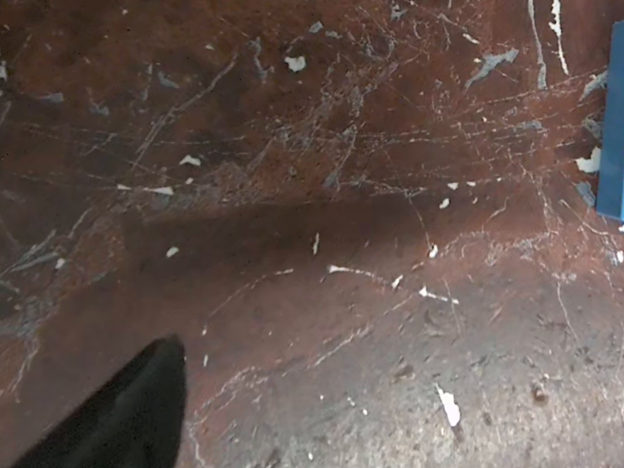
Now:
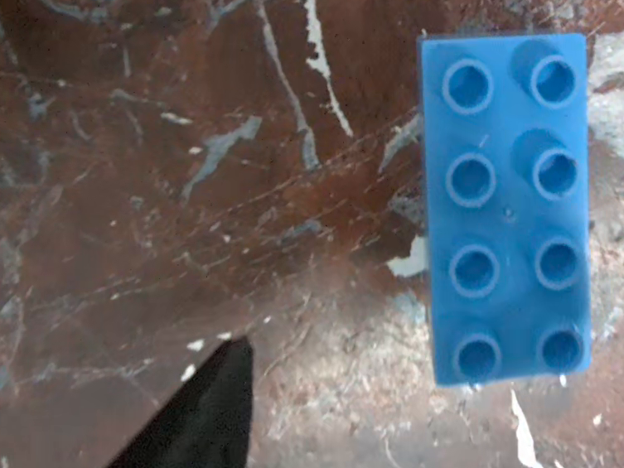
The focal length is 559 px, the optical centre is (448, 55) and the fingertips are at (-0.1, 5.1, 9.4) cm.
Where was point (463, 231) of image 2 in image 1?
out of view
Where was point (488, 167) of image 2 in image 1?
out of view
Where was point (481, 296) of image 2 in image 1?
out of view
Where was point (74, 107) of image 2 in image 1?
[416, 18]
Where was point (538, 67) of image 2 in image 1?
out of view
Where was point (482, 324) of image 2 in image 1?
out of view
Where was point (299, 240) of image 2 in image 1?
[527, 131]
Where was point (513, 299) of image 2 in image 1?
out of view
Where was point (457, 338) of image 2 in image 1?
out of view
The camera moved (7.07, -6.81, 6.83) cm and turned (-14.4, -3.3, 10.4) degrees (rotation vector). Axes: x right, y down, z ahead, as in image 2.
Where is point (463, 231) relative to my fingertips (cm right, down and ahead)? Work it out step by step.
Match in image 1: out of view, so can't triangulate
Depth by eye ~ 10.6 cm
Right of the camera ~ 0.3 cm
Down from the camera ~ 3.1 cm
Offset = (right, down, depth) - fingertips = (0.3, 3.1, 10.6) - (-0.1, 5.1, 9.4) = (0.4, -2.0, 1.2) cm
If I closed now, would that point be between the fingertips? no
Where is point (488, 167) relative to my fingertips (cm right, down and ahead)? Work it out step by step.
Match in image 1: out of view, so can't triangulate
Depth by eye ~ 10.2 cm
Right of the camera = (x - centre x) * depth / focal length = (488 - 448) * 10.2 / 559 = 0.7 cm
Down from the camera = (y - centre y) * depth / focal length = (167 - 55) * 10.2 / 559 = 2.0 cm
Offset = (right, down, depth) - fingertips = (0.7, 2.0, 10.2) - (-0.1, 5.1, 9.4) = (0.8, -3.1, 0.8) cm
If I closed now, would that point be between the fingertips? no
